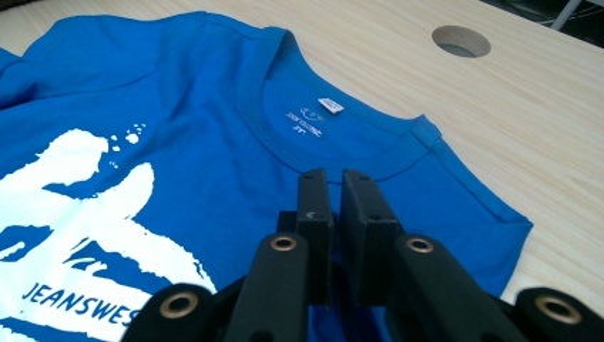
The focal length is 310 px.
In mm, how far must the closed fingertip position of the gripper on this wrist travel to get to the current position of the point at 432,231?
77

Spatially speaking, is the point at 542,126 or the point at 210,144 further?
the point at 542,126

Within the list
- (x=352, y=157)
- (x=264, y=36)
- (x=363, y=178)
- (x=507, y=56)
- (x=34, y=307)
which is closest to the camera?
(x=363, y=178)

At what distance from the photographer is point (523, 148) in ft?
0.642

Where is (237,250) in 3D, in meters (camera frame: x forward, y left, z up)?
(0.147, 0.031, -0.038)

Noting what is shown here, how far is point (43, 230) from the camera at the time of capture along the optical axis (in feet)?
0.495

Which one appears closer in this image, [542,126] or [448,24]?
[542,126]

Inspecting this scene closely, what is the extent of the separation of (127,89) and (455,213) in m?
0.219

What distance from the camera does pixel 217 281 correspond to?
0.139 m

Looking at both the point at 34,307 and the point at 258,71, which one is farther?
the point at 258,71

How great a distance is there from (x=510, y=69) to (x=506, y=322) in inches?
10.30

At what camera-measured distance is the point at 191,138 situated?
7.33 inches

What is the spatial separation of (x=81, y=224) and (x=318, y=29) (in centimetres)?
22.7

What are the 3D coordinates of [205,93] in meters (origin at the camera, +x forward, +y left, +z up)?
(0.206, 0.064, 0.052)

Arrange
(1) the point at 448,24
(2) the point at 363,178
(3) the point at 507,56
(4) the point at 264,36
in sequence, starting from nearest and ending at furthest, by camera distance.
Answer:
(2) the point at 363,178 → (4) the point at 264,36 → (3) the point at 507,56 → (1) the point at 448,24

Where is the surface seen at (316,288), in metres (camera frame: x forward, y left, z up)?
(0.077, -0.004, -0.029)

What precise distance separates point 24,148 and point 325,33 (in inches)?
8.93

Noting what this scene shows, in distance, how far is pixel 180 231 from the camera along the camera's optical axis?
0.152 m

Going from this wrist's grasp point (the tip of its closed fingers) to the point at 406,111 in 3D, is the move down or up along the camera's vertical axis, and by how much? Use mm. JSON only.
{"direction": "up", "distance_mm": 47}

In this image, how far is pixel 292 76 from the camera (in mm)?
225

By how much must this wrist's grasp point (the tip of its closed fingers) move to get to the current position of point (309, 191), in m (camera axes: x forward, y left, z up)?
(-0.020, 0.006, 0.000)

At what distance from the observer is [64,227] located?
0.500ft

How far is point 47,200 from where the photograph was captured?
0.161 m

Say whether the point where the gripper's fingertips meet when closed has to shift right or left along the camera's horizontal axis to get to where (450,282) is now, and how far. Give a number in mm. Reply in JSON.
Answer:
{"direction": "right", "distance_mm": 19}

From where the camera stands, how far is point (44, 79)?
0.204 meters

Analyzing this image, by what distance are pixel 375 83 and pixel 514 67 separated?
4.73 inches

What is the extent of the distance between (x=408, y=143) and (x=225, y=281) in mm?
128
